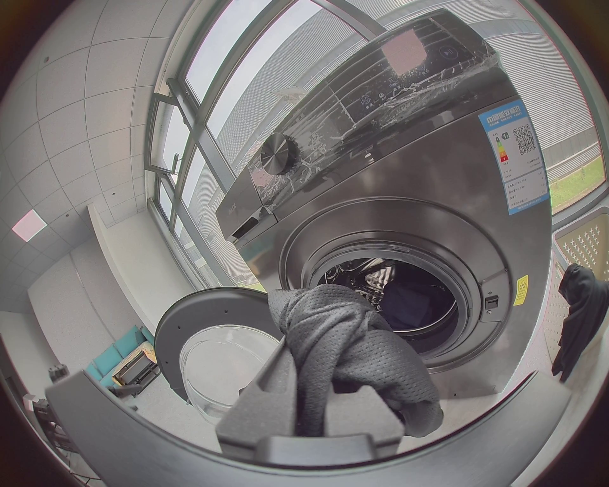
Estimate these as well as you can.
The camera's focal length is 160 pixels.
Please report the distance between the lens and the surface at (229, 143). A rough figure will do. Approx. 126cm
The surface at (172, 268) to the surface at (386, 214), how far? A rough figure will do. Approx. 395cm
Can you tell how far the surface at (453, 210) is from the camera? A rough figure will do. Approx. 14cm
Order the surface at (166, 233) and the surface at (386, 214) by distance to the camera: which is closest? The surface at (386, 214)
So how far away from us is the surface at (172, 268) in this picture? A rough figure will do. Approx. 285cm
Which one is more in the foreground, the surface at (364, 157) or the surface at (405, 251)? The surface at (364, 157)
